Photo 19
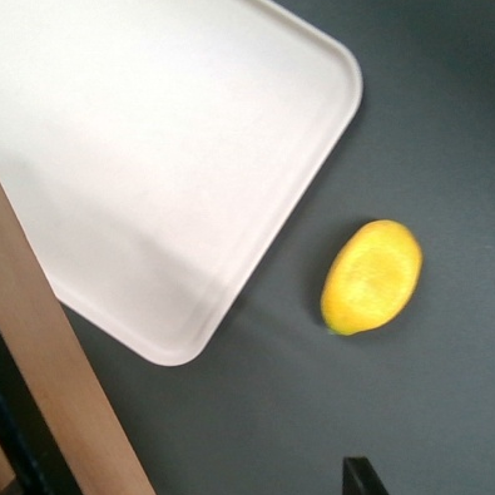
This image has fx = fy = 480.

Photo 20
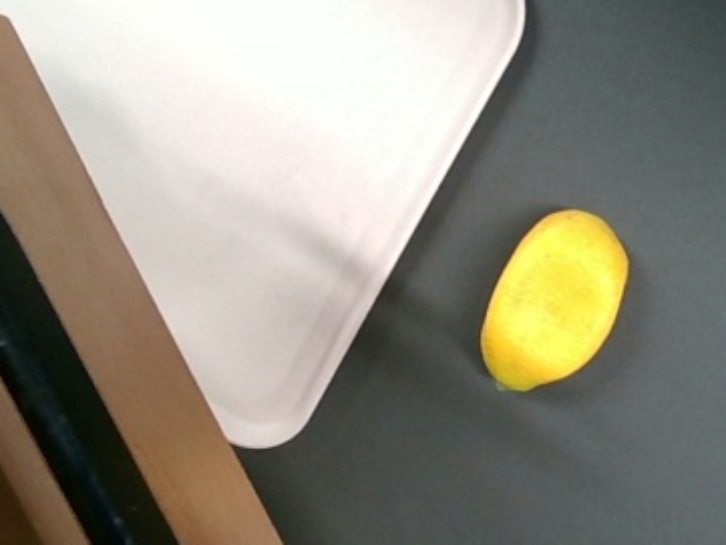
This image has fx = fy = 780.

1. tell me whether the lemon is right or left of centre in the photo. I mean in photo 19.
Right
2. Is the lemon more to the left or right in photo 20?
Right
